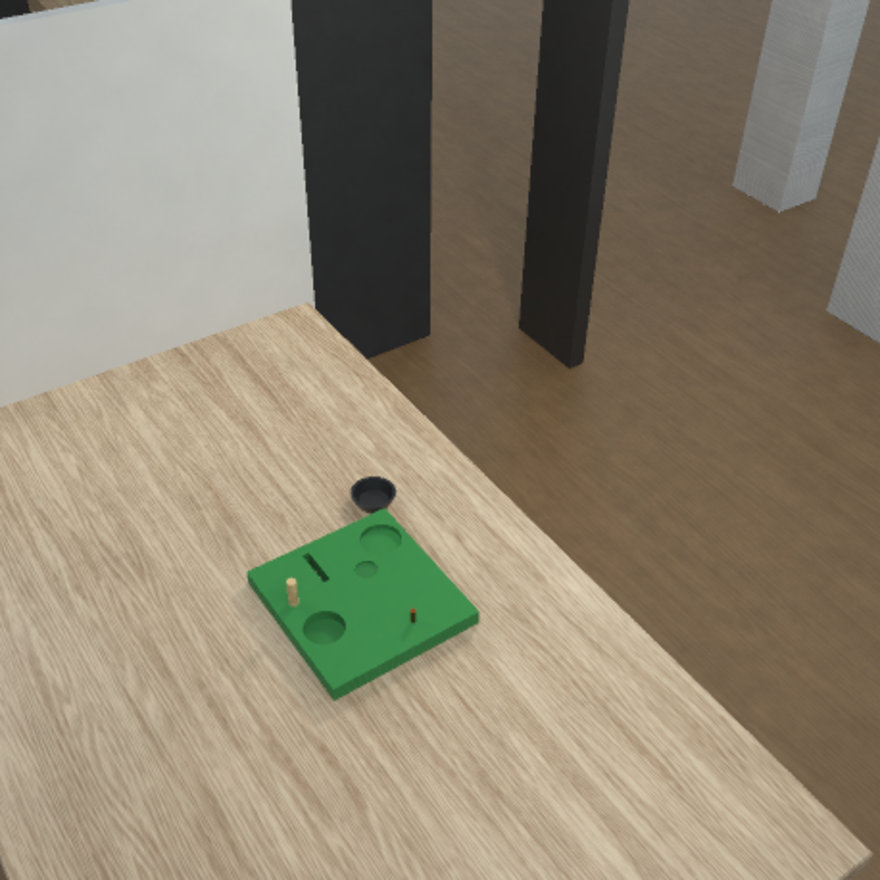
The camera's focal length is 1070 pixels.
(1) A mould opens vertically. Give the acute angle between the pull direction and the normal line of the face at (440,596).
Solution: around 0 degrees
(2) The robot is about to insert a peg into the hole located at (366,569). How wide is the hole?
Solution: around 1 inch
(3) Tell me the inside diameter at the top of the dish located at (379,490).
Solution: around 2 inches
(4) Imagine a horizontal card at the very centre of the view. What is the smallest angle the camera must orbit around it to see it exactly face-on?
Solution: around 49 degrees
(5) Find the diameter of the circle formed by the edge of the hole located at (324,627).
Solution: around 2 inches
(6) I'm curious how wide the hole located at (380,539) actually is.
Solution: around 2 inches
